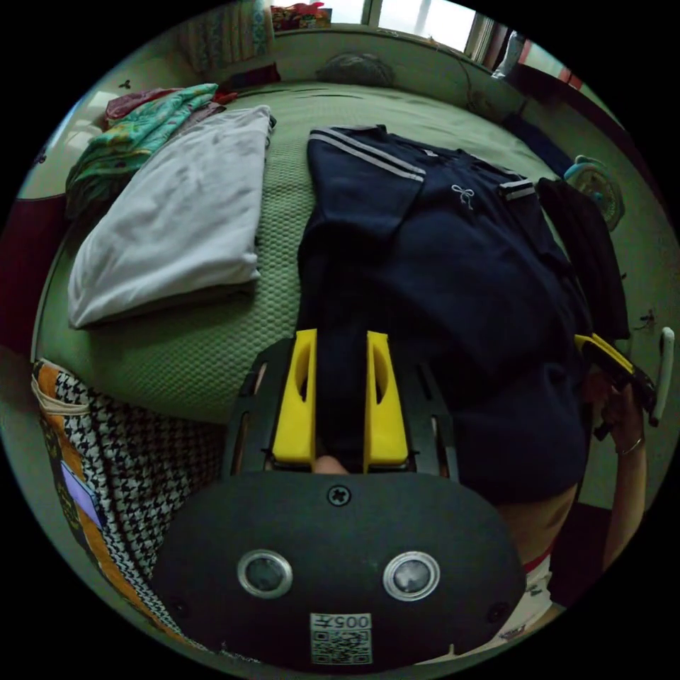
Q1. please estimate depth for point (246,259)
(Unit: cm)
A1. About 17.5 centimetres

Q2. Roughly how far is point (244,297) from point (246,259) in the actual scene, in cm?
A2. About 4.4 centimetres

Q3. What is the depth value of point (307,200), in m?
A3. About 0.223 metres

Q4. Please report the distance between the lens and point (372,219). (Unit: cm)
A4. About 20.2 centimetres

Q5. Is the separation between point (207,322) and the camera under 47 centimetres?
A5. Yes

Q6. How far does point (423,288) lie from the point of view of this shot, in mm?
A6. About 214 millimetres

